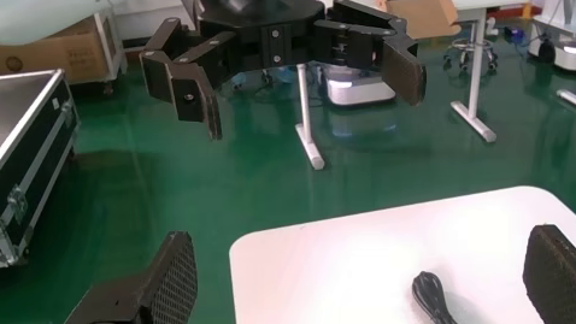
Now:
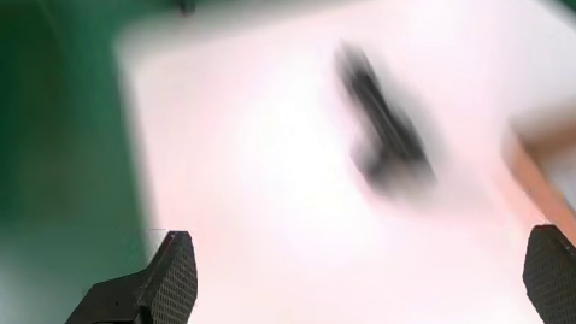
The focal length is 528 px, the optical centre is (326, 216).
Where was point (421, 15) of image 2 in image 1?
[510, 295]
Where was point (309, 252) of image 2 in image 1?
out of view
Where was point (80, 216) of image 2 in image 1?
out of view
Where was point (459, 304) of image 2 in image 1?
out of view
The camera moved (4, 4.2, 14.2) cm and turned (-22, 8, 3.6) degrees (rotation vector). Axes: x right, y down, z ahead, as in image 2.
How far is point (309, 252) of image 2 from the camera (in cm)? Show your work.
Same point in image 1: out of view, so can't triangulate
Depth ≈ 43.0 cm
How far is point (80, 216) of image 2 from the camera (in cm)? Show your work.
Same point in image 1: out of view, so can't triangulate
Depth ≈ 131.7 cm
